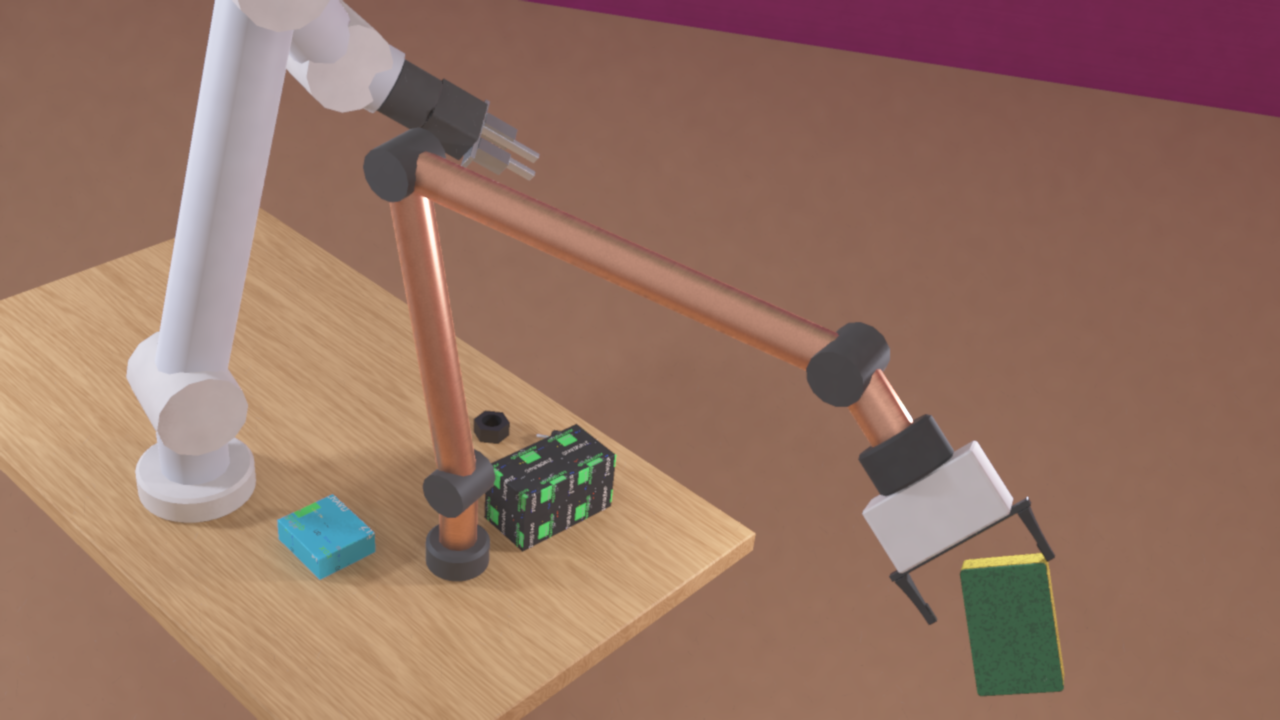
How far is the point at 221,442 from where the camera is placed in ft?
5.045

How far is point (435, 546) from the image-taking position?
1.526m

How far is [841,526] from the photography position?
2.633 metres

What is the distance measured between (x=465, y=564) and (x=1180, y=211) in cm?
287.2

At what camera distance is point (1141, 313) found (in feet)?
11.002

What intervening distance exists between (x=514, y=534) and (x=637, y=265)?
0.459 m

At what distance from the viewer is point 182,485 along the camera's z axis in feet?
5.146

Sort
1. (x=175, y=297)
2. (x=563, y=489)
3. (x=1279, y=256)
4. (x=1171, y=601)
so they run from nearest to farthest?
(x=175, y=297), (x=563, y=489), (x=1171, y=601), (x=1279, y=256)

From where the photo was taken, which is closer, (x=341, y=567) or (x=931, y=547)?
(x=931, y=547)

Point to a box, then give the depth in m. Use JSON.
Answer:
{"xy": [326, 536], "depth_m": 1.531}

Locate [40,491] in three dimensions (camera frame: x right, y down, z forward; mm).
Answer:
(-670, 147, 1592)

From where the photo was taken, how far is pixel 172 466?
155.9 centimetres

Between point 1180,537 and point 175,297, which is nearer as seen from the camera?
point 175,297

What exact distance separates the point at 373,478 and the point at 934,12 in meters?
3.223

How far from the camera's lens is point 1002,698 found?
232.1 cm

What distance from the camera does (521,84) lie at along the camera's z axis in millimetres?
4083

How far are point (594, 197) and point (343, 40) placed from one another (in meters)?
2.114

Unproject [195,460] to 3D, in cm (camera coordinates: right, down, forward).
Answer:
(-48.4, 10.9, 155.2)
